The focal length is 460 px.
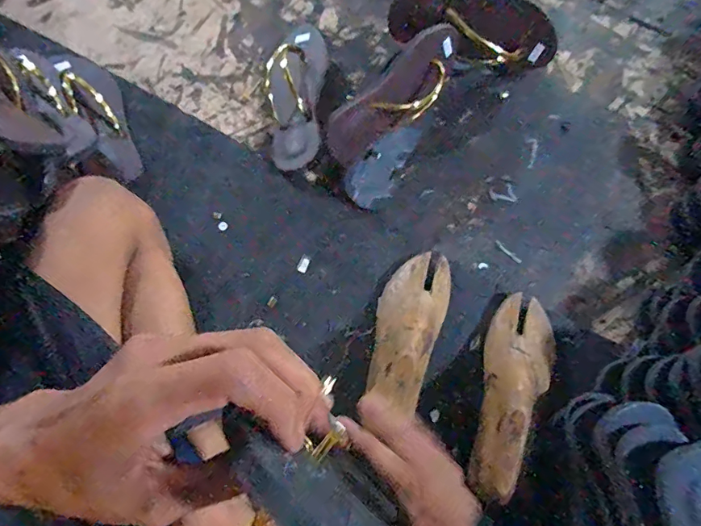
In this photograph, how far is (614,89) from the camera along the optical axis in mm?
693

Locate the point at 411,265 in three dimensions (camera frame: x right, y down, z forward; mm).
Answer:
(76, 4, 567)

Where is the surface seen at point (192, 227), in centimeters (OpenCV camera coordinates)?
(-20.6, -4.7, 59.7)

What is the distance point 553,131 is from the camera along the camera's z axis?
0.664m

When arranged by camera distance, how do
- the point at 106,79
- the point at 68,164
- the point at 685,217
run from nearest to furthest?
the point at 68,164 < the point at 685,217 < the point at 106,79

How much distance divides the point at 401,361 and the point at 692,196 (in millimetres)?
482

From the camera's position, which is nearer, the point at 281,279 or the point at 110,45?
the point at 281,279

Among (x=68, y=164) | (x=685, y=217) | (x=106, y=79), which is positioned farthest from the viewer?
(x=106, y=79)

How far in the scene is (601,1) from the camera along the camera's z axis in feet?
2.441

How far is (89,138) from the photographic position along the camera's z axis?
597 mm

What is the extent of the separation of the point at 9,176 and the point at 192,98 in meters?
0.280

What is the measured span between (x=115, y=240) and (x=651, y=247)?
665 mm

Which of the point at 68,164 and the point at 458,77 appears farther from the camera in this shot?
the point at 458,77

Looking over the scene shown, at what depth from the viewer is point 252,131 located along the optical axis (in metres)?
0.663

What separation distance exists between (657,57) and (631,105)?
0.111 metres

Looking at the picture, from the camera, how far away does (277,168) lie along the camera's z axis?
2.030ft

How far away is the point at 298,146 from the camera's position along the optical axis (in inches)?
24.35

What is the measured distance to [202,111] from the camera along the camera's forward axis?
674 millimetres

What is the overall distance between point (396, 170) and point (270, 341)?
45.7 centimetres

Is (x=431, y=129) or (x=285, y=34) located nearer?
(x=431, y=129)

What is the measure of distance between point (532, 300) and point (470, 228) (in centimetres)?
12.7

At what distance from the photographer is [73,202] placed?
0.477m

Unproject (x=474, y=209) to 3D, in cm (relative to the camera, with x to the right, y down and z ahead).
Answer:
(17.1, -7.4, 63.0)
